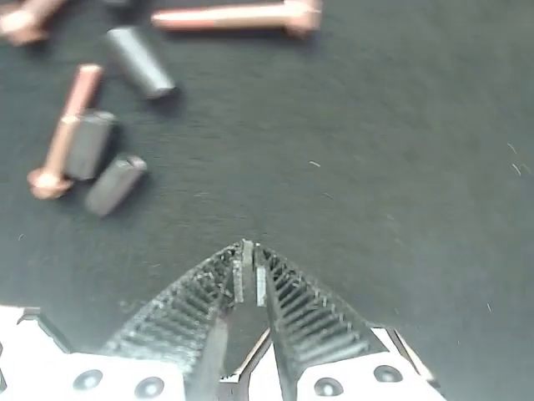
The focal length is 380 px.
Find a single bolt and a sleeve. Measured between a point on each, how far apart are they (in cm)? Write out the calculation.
Single bolt: at (238, 17), depth ≈ 18.3 cm
Sleeve: at (143, 63), depth ≈ 18.8 cm
Offset in the image plane ≈ 5.2 cm
Depth offset = 18.8 − 18.3 = 0.5 cm
Straight-line distance = √(offset in the image plane² + depth offset²) = √(5.2² + 0.5²) = 5.2 cm
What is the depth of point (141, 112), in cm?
21.1
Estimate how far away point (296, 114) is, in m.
0.20
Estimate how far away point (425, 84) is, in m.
0.19
